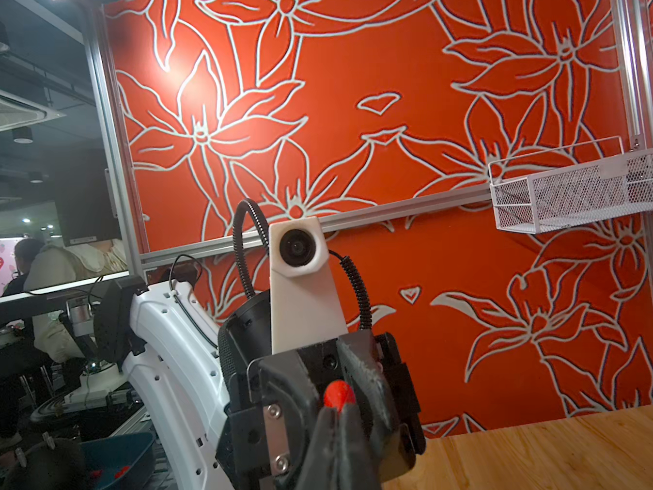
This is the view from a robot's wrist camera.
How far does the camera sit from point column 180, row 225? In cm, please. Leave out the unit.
69.5

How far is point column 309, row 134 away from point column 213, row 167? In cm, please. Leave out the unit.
21.0

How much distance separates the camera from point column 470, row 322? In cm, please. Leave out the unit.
66.1

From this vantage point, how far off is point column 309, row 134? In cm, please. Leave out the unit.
66.1

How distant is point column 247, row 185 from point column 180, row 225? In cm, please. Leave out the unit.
16.2

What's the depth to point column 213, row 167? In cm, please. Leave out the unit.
68.1

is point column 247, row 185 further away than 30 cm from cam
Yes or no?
Yes

